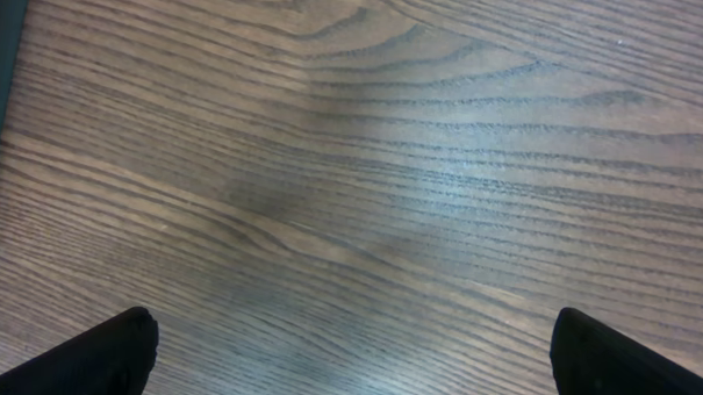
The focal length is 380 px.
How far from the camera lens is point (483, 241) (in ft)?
0.657

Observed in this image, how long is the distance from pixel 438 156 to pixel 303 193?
0.243 ft

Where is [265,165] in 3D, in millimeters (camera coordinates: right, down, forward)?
(-46, -17, 204)

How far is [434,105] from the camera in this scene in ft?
0.646

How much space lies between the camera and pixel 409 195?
0.658 feet

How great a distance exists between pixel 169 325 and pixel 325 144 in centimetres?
13.6

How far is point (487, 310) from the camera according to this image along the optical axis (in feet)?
0.664

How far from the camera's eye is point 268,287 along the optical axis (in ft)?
0.682

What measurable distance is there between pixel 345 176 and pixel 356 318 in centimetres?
7.8

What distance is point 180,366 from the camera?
214mm

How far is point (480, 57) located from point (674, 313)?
0.168 meters

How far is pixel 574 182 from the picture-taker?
0.642 feet

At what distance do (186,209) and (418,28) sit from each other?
0.519ft

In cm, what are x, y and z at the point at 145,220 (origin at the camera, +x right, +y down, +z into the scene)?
(-11.5, 1.3, 20.9)

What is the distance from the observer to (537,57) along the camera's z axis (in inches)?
7.59

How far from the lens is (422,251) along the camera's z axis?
202mm

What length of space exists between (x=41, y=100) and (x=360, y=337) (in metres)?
0.222

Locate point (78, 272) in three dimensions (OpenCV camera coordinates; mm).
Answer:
(-157, 43, 213)
